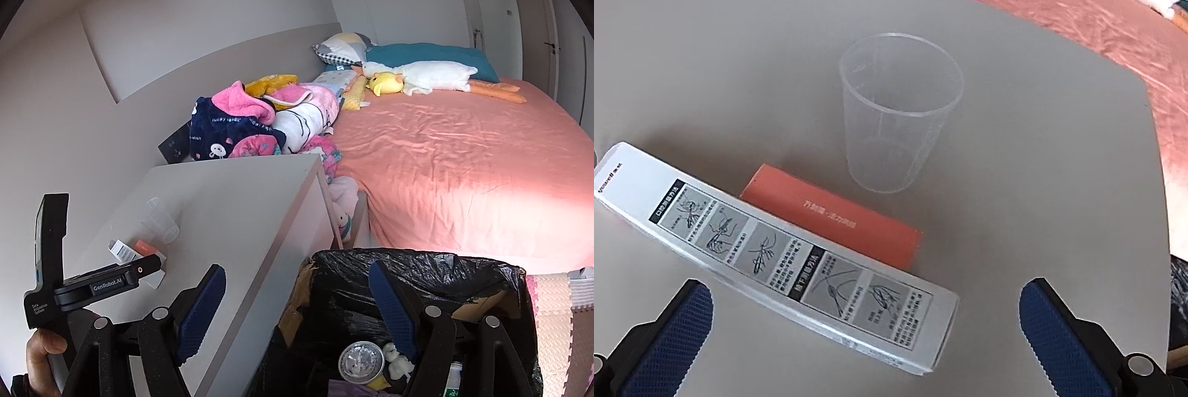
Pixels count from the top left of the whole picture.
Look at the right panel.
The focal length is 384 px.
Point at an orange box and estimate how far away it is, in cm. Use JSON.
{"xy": [836, 223], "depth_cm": 13.1}
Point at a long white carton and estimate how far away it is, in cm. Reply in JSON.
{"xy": [774, 257], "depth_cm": 11.5}
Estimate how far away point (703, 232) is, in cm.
11.7
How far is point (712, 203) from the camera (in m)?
0.123
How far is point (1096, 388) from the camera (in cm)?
6.2
